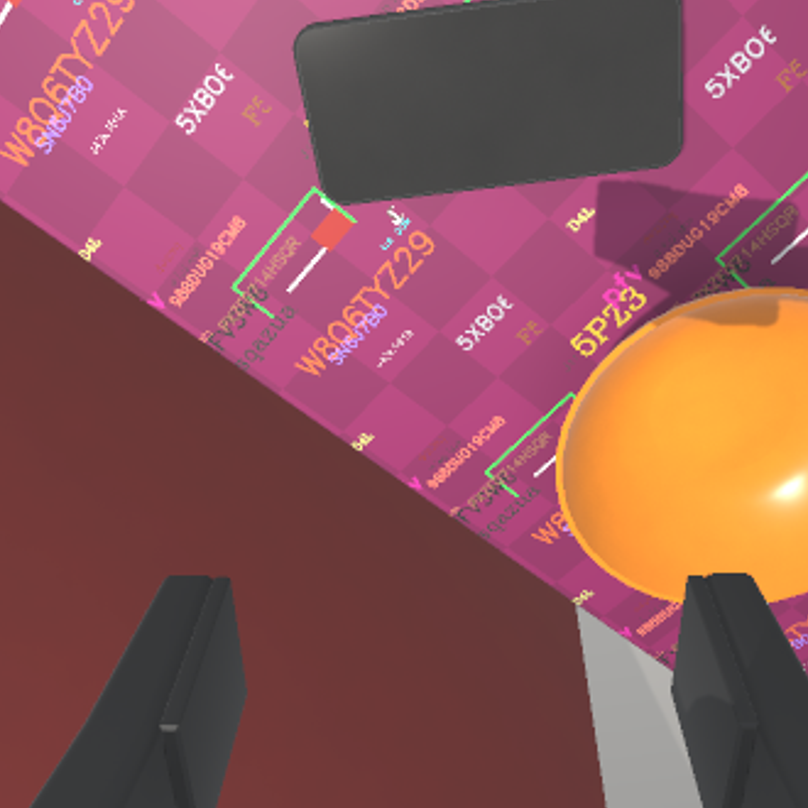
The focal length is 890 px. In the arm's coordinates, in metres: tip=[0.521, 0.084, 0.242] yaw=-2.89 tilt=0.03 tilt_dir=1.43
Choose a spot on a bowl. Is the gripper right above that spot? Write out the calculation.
Bowl: at (750, 444)
Going straight down, the gripper lands at: (465, 151)
Error right in the image ~ 0.147 m
Error up in the image ~ -0.151 m
Image right, in the arm's axes = (cos(yaw), sin(yaw)) = (cos(-2.89), sin(-2.89)) = (-0.969, -0.249)
Image up, in the arm's axes = (-sin(yaw), cos(yaw)) = (0.249, -0.969)
Move = error right * image right + error up * image up = 0.147 * (-0.969, -0.249) + (-0.151) * (0.249, -0.969) = (-0.180, 0.110) m
Target = tip + move = (0.521, 0.084) + (-0.180, 0.110) = (0.341, 0.194) m
Length of the move = sqrt((-0.180)**2 + 0.110**2) = 0.211 m
Lined up (within 0.02 m)? 0.211 >= 0.02, so no
